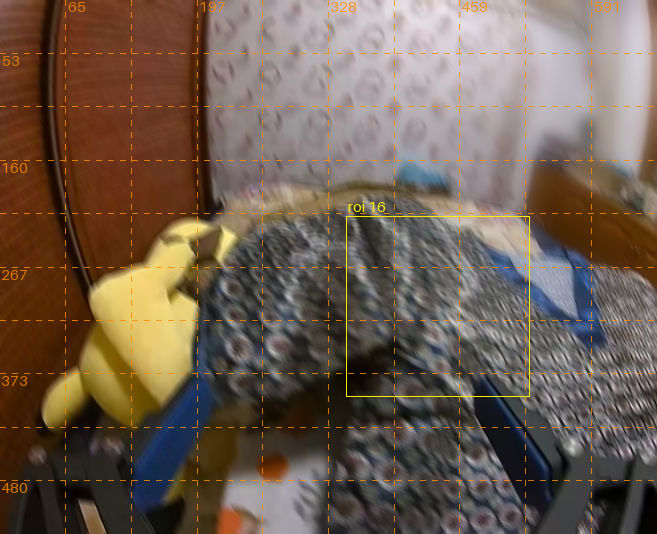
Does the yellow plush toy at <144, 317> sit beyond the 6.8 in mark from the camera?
Yep

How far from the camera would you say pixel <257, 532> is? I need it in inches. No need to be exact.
5

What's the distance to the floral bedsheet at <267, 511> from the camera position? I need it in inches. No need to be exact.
6

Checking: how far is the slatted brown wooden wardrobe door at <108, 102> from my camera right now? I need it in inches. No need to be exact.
21

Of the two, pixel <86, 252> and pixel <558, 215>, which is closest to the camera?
pixel <86, 252>

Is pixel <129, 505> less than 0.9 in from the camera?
Nope

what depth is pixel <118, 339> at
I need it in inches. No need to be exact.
12

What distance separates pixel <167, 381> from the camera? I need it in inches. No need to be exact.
13

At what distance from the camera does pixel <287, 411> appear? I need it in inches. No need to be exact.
8

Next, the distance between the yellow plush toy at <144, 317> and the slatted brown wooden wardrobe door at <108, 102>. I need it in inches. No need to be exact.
23

